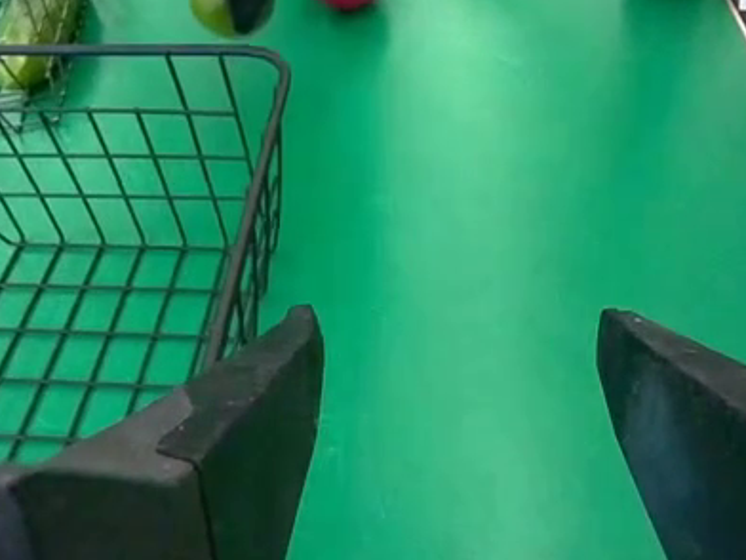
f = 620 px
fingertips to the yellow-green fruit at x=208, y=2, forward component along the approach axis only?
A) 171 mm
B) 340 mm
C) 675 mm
B

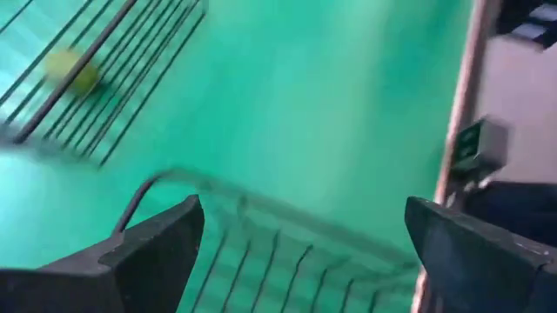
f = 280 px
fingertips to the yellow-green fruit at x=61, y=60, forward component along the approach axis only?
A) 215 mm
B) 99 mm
A

